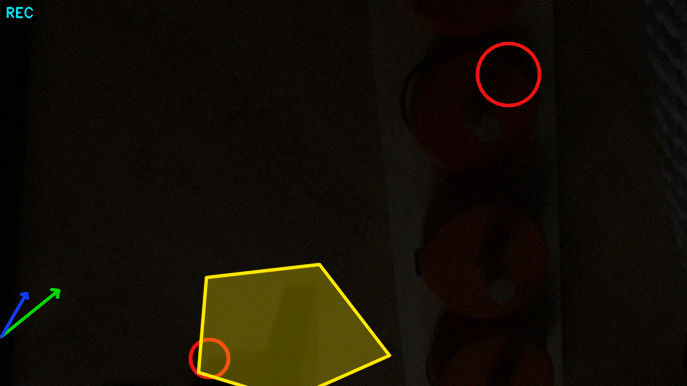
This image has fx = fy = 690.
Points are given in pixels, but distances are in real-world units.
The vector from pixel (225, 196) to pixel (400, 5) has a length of 8.1 cm.
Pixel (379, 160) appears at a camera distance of 22.1 cm.
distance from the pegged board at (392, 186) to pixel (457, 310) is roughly 4.2 cm
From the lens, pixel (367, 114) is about 21.8 cm away.
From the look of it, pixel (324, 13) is 21.0 cm from the camera.
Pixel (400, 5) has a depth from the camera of 19.8 cm.
